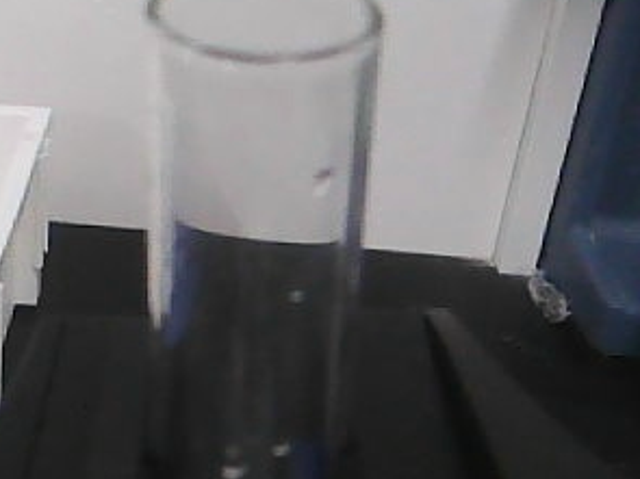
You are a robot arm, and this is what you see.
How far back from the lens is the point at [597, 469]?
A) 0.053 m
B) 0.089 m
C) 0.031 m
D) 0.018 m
B
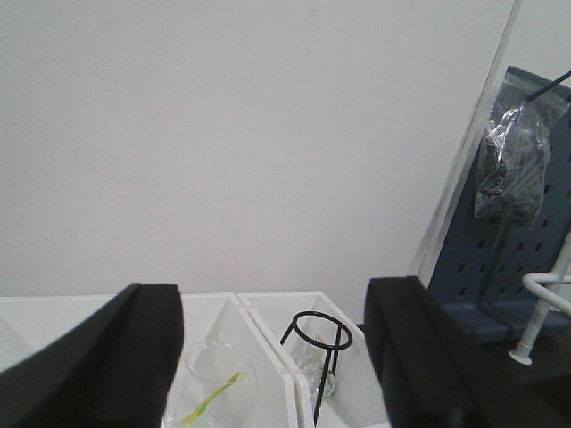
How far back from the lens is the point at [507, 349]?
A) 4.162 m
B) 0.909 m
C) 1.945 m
B
